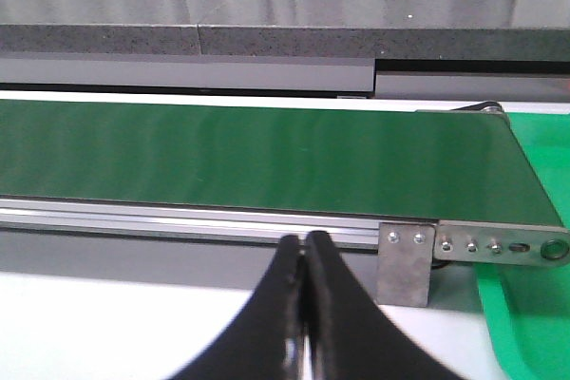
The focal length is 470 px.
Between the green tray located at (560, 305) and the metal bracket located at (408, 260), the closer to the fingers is the metal bracket.
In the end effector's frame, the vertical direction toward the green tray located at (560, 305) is down.
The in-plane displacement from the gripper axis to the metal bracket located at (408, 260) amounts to 6.3 cm to the right and 10.4 cm down.
